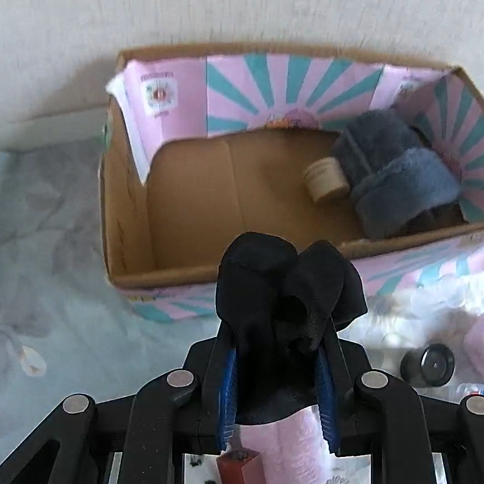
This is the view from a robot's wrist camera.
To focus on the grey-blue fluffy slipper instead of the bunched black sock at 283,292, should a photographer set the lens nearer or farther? Farther
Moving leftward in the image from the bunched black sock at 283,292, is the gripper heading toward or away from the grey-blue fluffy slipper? Away from
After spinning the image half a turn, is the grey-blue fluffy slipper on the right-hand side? No
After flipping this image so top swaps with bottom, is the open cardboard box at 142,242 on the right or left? Left
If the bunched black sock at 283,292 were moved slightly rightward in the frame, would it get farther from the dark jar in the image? No
